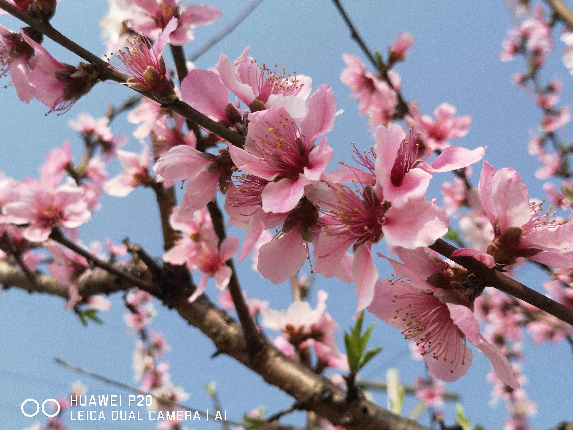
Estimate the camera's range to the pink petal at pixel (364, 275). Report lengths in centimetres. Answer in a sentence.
The pink petal at pixel (364, 275) is at a depth of 9.3 centimetres.
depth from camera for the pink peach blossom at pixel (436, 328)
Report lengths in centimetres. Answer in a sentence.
Looking through the camera, the pink peach blossom at pixel (436, 328) is about 11.3 centimetres away.
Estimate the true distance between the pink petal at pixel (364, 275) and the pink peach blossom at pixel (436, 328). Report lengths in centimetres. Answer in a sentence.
The real-world distance between the pink petal at pixel (364, 275) and the pink peach blossom at pixel (436, 328) is approximately 3.5 centimetres.
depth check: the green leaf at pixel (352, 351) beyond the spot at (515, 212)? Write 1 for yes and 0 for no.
1
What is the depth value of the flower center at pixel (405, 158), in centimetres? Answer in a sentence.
In camera coordinates, the flower center at pixel (405, 158) has a depth of 10.2 centimetres.
